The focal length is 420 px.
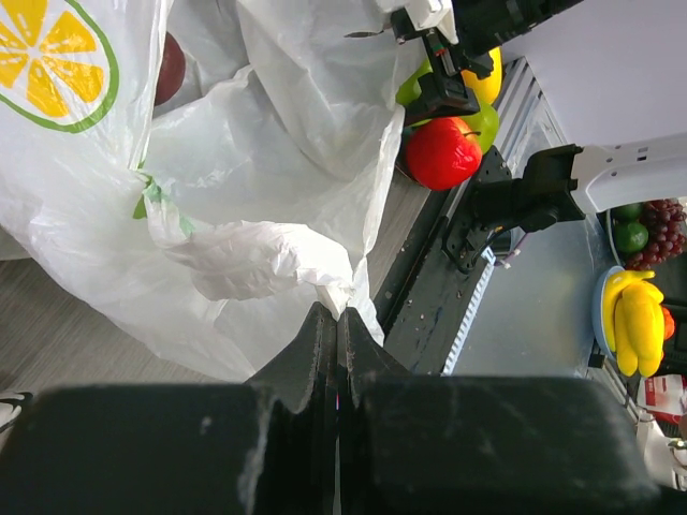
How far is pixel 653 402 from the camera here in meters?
3.32

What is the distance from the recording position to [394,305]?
0.51 m

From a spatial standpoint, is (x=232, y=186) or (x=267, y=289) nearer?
(x=267, y=289)

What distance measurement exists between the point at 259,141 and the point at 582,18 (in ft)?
1.90

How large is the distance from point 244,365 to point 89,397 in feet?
0.56

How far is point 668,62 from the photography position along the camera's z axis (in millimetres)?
626

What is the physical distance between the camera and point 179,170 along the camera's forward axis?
1.045 ft

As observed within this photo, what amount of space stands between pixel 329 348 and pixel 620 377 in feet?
3.18

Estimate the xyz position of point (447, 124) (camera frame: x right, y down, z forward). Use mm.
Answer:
(106, -140, 436)

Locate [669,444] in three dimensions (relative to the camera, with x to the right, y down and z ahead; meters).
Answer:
(0.682, 0.388, 0.876)

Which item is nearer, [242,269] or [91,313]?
[242,269]

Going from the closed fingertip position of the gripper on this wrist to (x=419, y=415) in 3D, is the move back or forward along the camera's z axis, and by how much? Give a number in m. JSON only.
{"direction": "back", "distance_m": 0.116}

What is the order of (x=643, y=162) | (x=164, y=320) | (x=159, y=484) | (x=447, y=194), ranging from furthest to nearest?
1. (x=447, y=194)
2. (x=643, y=162)
3. (x=164, y=320)
4. (x=159, y=484)

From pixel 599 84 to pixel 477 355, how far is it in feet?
1.65

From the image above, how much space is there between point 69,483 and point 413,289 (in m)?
0.49

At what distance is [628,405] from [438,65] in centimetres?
91.1

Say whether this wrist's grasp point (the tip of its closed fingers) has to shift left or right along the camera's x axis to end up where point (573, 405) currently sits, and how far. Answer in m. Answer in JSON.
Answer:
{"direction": "right", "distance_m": 0.022}

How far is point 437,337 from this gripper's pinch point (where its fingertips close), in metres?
0.41

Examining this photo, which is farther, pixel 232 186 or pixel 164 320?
pixel 232 186

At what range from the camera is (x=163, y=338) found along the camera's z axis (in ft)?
0.67

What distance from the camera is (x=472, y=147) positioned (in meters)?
0.44

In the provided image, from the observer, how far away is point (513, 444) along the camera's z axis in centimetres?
3.1

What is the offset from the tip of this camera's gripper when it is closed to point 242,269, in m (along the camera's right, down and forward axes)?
(-0.032, -0.015, -0.005)

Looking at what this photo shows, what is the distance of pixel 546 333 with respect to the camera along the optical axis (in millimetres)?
718

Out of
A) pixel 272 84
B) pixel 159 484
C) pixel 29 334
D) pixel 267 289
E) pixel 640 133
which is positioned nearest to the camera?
pixel 159 484

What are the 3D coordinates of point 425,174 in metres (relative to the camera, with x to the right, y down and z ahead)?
(0.089, -0.094, 0.461)

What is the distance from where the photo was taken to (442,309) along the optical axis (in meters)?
0.54
